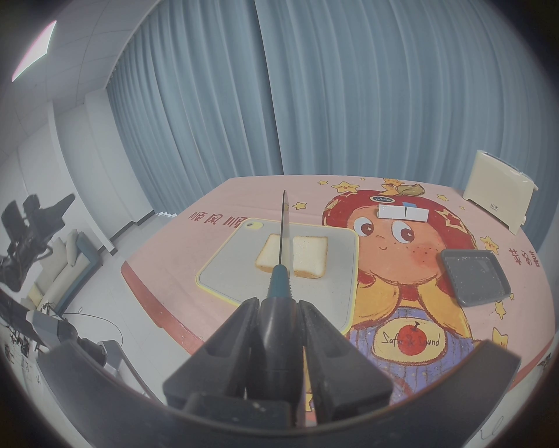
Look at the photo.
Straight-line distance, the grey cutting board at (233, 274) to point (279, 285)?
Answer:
Approximately 18.4 cm
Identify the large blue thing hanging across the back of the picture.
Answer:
It is a blue pleated curtain.
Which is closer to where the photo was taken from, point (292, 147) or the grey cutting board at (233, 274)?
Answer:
The grey cutting board at (233, 274)
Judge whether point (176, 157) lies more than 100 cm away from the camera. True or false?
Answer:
True
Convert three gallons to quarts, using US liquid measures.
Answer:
Three US gallons is 12 quarts.
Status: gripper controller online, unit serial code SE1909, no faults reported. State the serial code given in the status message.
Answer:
The serial code is SE1909.
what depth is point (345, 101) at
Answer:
Approximately 66.7 cm
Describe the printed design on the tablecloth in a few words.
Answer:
A cartoon girl with stars
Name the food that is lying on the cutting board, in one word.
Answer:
Bread
